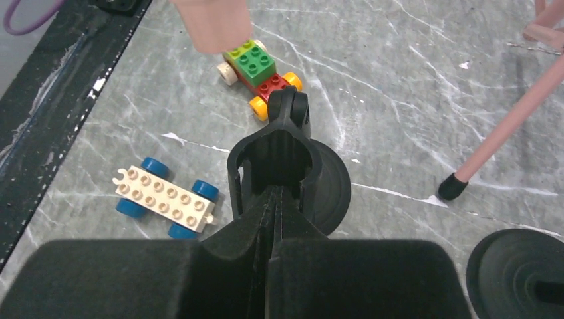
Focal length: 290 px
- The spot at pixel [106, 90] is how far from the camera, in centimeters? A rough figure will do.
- Approximately 37 cm.
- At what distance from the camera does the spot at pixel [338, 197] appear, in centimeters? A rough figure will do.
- Approximately 30 cm.
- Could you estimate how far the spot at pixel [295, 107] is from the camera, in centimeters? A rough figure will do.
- Approximately 14 cm.
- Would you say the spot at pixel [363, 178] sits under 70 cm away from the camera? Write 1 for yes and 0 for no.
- 1
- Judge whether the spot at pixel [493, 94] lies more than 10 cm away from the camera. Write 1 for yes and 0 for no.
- 1
